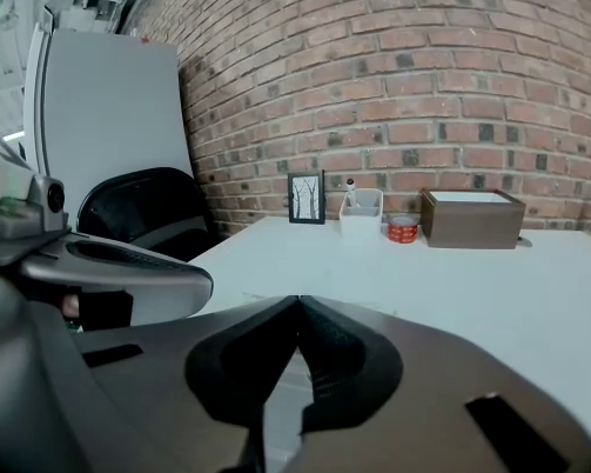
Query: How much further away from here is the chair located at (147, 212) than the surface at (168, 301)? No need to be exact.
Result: 0.37 m.
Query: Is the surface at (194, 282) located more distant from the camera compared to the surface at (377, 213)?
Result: Nope.
